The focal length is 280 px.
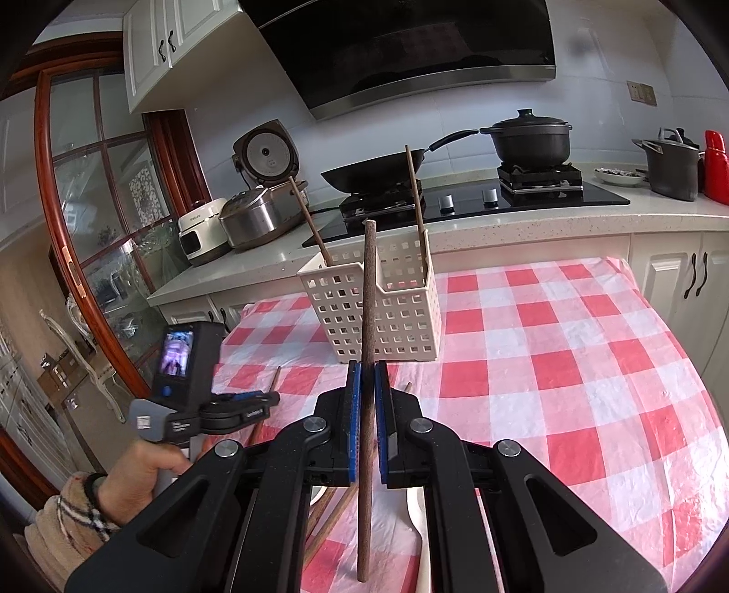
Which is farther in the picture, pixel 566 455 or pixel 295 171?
pixel 295 171

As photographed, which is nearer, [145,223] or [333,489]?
[333,489]

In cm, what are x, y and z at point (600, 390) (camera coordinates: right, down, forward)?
(25.0, 9.5, 21.2)

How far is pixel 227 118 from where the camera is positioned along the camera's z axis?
3.282ft

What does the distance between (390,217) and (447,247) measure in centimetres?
22.5

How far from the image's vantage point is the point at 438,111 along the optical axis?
82.6cm

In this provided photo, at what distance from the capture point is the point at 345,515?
0.646 ft

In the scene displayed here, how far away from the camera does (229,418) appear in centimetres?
20.7

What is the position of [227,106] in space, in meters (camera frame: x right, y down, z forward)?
(-0.651, -0.915, 0.963)

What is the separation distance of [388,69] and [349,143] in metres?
0.35

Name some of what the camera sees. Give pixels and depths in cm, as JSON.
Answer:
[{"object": "white lattice basket", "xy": [401, 315], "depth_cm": 31.7}, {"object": "table", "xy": [570, 365], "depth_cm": 25.7}]

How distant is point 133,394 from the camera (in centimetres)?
83.5

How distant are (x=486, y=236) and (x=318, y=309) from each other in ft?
1.06

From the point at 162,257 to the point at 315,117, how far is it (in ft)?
3.68

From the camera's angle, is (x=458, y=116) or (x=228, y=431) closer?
(x=228, y=431)

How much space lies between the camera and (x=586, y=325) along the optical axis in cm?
29.6

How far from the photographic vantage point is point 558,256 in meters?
0.45

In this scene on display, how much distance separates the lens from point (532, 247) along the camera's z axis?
457mm
